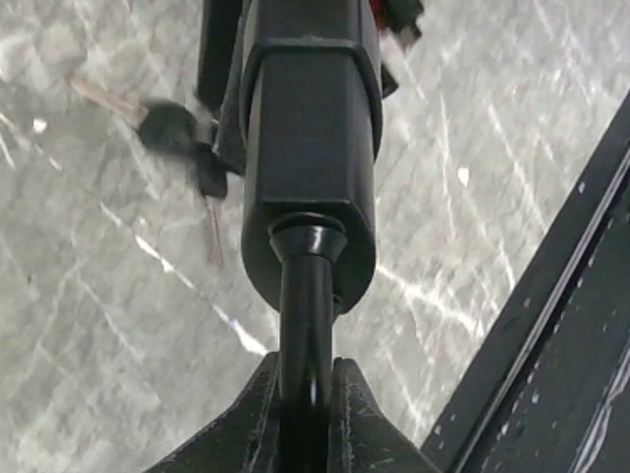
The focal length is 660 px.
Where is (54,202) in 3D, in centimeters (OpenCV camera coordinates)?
(-11.6, -1.5, 30.2)

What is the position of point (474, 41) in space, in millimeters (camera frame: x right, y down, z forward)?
(106, -129, 446)

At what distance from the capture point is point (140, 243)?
315 millimetres

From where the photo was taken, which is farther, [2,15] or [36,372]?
[2,15]

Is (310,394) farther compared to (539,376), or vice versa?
(539,376)

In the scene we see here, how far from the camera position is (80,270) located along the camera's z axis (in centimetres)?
30.1

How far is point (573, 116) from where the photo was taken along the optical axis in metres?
0.476

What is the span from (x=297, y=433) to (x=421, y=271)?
291 millimetres

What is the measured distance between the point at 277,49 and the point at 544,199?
36.0 centimetres

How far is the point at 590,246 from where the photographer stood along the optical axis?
45.7 cm

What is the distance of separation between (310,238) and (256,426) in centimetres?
3.2

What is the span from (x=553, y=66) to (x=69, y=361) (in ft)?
1.247

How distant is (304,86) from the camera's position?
119 mm

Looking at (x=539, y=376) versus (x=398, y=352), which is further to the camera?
(x=539, y=376)

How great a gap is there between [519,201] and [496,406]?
13.6 cm

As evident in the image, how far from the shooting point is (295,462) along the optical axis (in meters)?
0.101

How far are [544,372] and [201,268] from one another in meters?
0.230

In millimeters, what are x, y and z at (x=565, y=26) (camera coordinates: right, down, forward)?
(186, -156, 493)

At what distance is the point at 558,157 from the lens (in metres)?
0.459

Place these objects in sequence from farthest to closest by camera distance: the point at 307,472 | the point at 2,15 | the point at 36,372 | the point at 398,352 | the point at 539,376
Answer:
the point at 539,376 > the point at 398,352 > the point at 2,15 > the point at 36,372 > the point at 307,472

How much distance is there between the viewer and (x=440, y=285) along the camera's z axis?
38.9 centimetres

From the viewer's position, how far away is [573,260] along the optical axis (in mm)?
448

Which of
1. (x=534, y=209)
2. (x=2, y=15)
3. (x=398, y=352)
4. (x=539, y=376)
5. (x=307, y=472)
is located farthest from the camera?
(x=534, y=209)
